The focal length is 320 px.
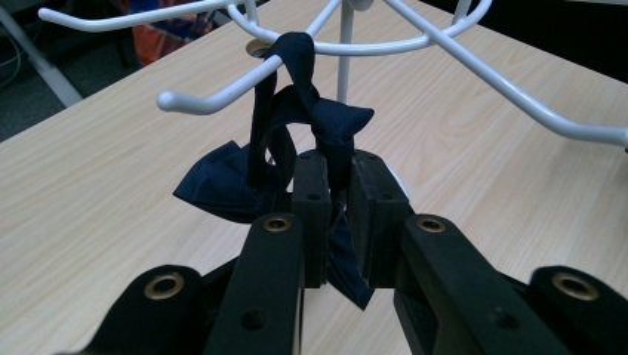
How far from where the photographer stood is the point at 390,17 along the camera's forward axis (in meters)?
0.482

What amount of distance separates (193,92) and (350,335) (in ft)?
1.039

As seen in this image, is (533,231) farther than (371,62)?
No

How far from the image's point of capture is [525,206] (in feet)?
0.984

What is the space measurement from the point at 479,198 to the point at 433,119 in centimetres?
10.7

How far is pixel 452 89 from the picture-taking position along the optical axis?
39.1cm

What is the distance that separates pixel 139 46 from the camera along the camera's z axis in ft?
2.685

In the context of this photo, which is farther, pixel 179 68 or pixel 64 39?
pixel 64 39

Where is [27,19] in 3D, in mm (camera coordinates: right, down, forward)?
(-1212, -669, 1353)

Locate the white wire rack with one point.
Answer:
[348, 45]

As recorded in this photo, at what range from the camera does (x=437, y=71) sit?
410 mm

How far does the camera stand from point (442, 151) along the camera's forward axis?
0.336 meters

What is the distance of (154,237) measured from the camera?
280 millimetres

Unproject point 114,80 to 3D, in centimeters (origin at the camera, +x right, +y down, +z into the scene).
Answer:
(-79.4, -38.8, 127.0)

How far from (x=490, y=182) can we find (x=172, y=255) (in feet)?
0.994

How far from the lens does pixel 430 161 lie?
32.9cm

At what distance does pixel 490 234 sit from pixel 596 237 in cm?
9.3

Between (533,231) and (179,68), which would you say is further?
(179,68)
